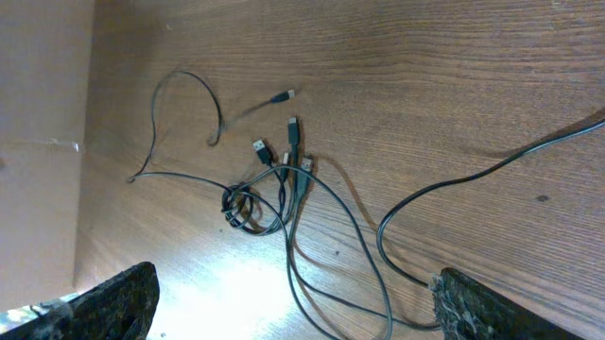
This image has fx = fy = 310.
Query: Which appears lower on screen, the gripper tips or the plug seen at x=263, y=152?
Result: The gripper tips.
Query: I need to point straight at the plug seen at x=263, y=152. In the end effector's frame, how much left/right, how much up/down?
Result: Left 4.6 cm / down 6.4 cm.
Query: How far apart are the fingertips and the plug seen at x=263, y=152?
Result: 28.3 cm.
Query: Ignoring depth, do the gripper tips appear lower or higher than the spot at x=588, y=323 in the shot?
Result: Higher.
